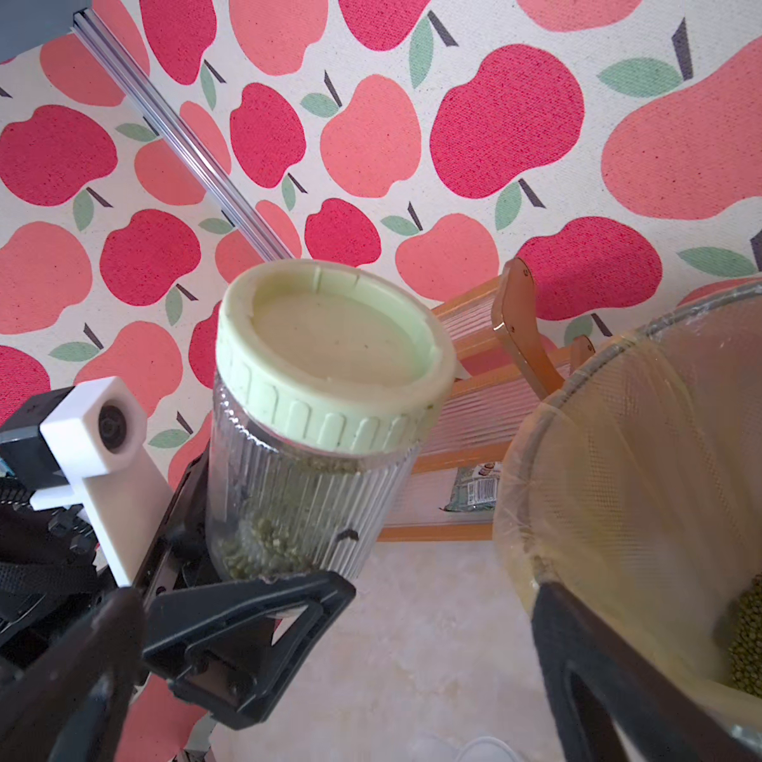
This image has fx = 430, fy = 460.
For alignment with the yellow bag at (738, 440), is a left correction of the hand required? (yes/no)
no

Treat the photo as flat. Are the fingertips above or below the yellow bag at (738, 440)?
below

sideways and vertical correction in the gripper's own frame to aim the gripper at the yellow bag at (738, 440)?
right: 29cm, down: 9cm

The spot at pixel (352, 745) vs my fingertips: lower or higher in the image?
lower

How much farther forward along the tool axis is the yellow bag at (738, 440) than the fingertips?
19cm

